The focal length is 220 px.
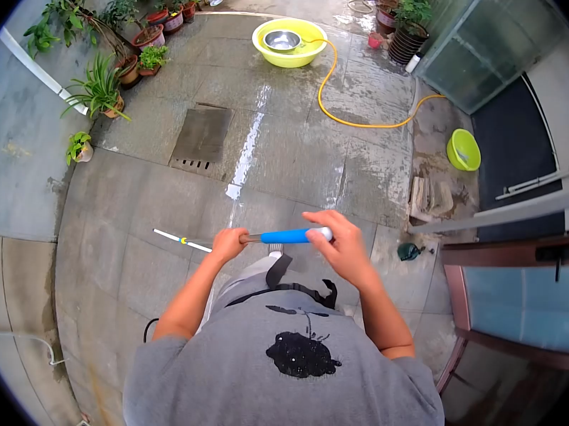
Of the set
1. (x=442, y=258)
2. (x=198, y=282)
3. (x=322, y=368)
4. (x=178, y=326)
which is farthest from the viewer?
(x=442, y=258)

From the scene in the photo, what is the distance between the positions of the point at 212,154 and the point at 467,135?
7.528ft

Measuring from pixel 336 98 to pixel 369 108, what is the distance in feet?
0.979

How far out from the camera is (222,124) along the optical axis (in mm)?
1627

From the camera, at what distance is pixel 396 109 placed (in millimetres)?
1616

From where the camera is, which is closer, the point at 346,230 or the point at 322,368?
the point at 322,368

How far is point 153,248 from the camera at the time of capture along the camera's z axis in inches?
54.50

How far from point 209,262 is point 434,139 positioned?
2.033m

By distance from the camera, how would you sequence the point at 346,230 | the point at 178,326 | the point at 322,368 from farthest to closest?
the point at 178,326 → the point at 346,230 → the point at 322,368

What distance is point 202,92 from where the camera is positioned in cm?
160.6

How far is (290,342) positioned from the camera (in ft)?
0.823

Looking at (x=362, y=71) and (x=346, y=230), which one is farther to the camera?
(x=362, y=71)

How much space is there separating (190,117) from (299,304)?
1722mm

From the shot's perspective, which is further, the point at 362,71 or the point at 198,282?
the point at 362,71

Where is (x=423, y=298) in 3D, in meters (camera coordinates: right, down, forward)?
(1.072, 0.684, 1.353)

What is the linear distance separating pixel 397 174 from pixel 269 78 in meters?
1.335

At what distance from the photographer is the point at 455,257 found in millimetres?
1386

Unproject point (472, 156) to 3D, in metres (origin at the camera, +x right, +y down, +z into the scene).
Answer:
(1.779, -0.507, 1.440)

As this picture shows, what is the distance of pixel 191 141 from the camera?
1521mm

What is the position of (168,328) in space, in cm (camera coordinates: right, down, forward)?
(-23.3, 23.5, 34.9)

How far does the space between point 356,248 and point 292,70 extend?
6.127ft

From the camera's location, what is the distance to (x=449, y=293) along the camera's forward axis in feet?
4.277

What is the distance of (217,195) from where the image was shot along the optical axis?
1.475 m
